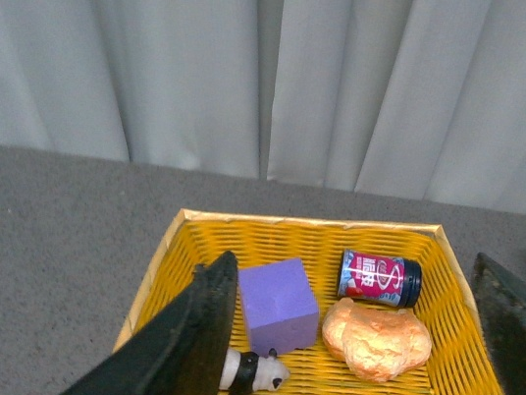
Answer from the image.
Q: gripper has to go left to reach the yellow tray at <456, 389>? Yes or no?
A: no
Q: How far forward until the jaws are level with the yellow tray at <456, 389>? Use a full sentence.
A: Depth-wise, along the approach, the yellow tray at <456, 389> lies in front of the fingers by 0.116 meters.
